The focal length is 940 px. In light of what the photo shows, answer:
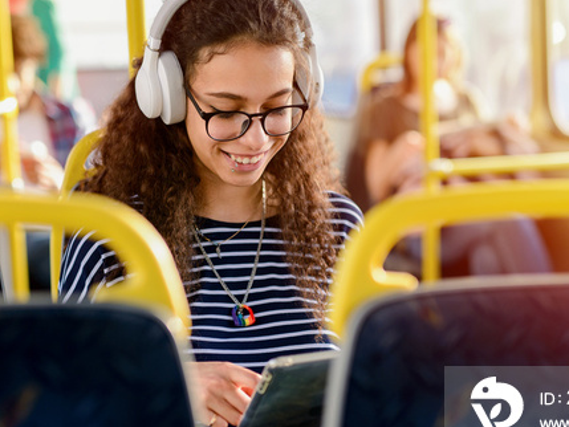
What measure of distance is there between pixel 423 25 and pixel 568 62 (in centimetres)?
139

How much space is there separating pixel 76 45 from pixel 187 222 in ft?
18.0

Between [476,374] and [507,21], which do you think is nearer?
[476,374]

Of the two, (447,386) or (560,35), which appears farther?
(560,35)

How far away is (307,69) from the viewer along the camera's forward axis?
1.56 metres

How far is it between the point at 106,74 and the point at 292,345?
5717mm

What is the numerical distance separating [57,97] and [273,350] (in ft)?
10.4

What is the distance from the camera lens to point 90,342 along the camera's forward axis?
74 cm

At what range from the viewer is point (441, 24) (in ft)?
15.2

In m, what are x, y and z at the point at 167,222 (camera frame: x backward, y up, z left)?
(-1.50, -0.01, 0.19)

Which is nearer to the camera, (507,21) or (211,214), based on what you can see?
(211,214)

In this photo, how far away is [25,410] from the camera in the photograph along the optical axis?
0.73 m

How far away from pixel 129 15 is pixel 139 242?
3.77 ft

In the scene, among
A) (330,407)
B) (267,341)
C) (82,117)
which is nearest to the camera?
(330,407)

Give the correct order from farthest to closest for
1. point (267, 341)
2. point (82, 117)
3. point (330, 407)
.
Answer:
point (82, 117), point (267, 341), point (330, 407)

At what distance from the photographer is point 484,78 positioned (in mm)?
5322

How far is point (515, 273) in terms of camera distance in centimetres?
397

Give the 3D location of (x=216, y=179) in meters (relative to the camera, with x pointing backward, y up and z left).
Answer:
(-1.57, 0.06, 0.11)

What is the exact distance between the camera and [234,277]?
1.48 meters

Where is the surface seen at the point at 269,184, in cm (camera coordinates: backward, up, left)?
(-160, 5, 3)

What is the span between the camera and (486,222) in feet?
13.7

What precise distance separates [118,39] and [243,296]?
5.63m

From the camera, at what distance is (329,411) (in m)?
0.78
